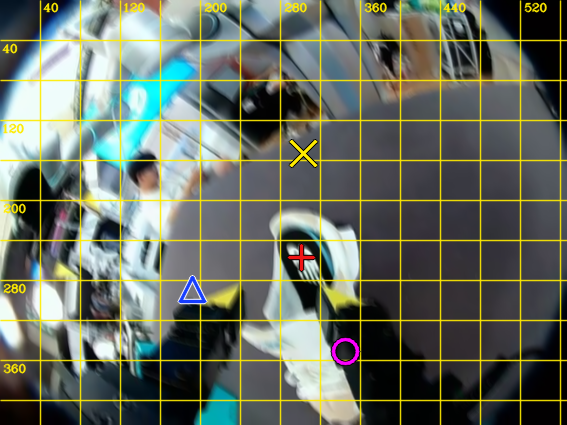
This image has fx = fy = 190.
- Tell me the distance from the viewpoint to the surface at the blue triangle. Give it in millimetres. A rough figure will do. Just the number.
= 488
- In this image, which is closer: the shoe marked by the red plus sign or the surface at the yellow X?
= shoe marked by the red plus sign
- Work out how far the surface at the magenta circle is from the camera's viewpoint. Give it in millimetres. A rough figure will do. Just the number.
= 61
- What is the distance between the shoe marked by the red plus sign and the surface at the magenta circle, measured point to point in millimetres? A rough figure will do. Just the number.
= 146
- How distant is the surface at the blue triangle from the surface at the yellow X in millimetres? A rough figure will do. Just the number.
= 492
